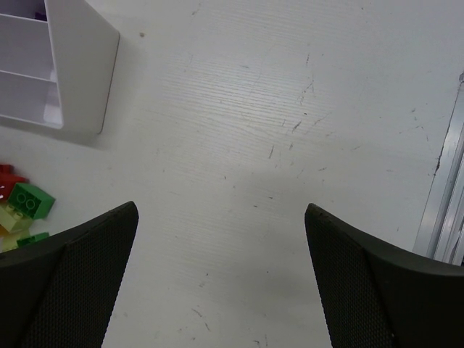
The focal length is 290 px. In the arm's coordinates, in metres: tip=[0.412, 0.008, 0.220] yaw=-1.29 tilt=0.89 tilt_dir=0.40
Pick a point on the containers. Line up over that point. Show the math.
Containers: at (80, 65)
Spot straight below the gripper: (252, 191)
Gap right in the image: about -0.188 m
Gap up in the image: about 0.142 m
Image right, in the arm's axes = (cos(yaw), sin(yaw)) = (cos(-1.29), sin(-1.29)) = (0.277, -0.961)
Image up, in the arm's axes = (-sin(yaw), cos(yaw)) = (0.961, 0.277)
Move = gap right * image right + gap up * image up = -0.188 * (0.277, -0.961) + 0.142 * (0.961, 0.277) = (0.084, 0.220) m
Target = tip + move = (0.412, 0.008) + (0.084, 0.220) = (0.496, 0.228) m
Distance to move = sqrt(0.084^2 + 0.220^2) = 0.235 m
Lined up before the move (within 0.02 m)? 0.235 >= 0.02, so no
